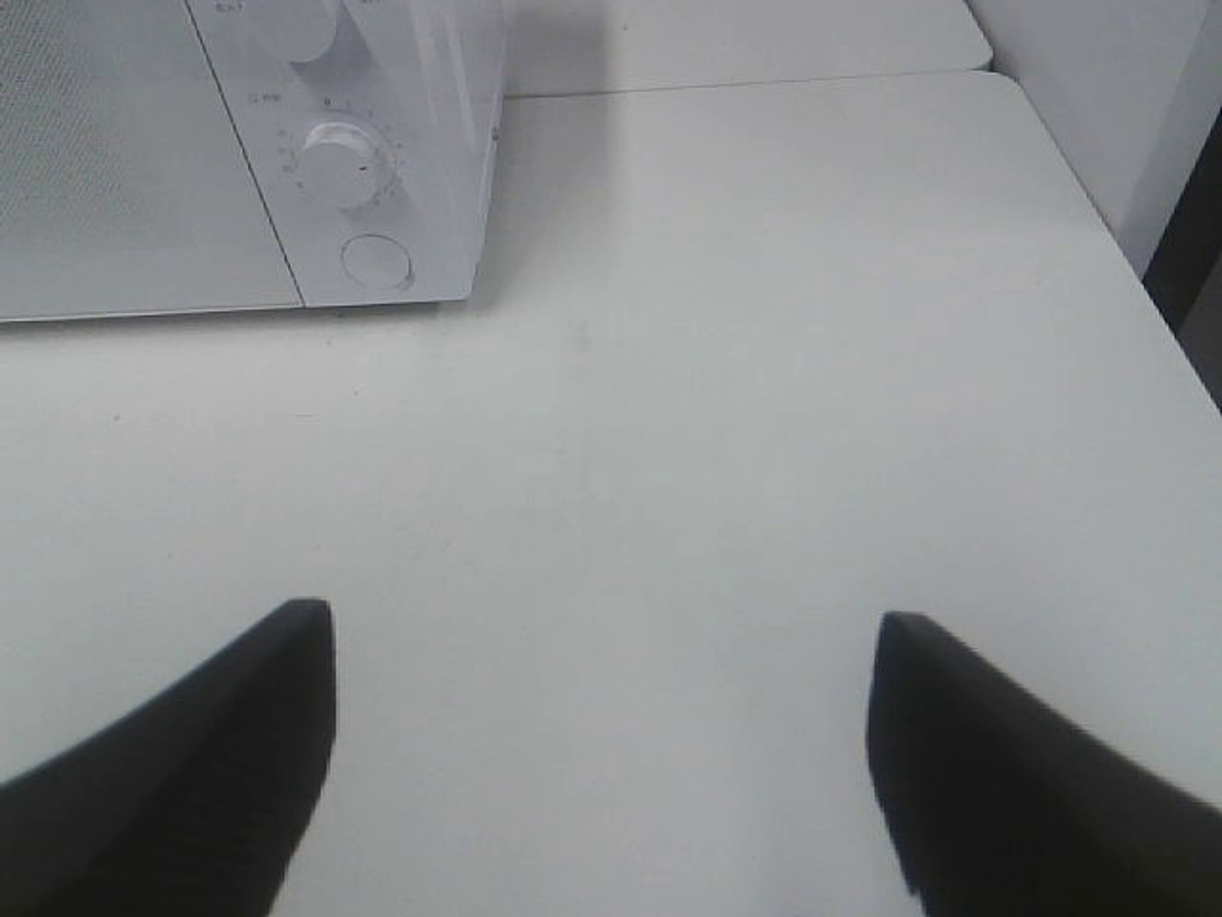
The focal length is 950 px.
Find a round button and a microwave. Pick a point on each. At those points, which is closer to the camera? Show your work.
Round button: pixel (375, 258), depth ≈ 49.3 cm
Microwave: pixel (210, 153), depth ≈ 44.4 cm
Compare the depths: 44.4 < 49.3
Answer: microwave
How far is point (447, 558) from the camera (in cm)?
42.5
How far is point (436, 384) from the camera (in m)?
0.497
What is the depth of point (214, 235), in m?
0.478
